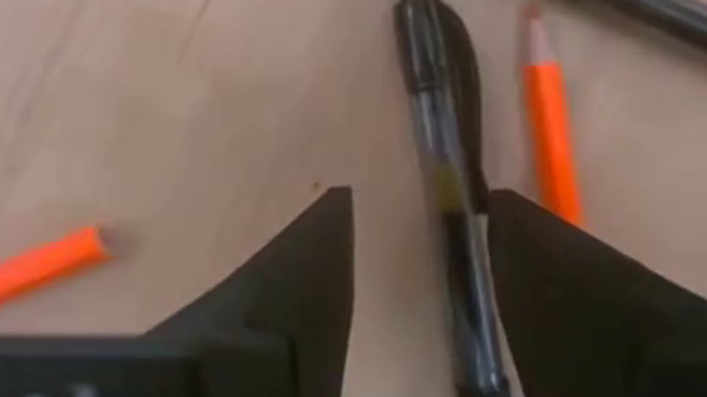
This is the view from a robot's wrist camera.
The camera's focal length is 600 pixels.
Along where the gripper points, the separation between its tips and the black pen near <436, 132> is 1.5 centimetres.
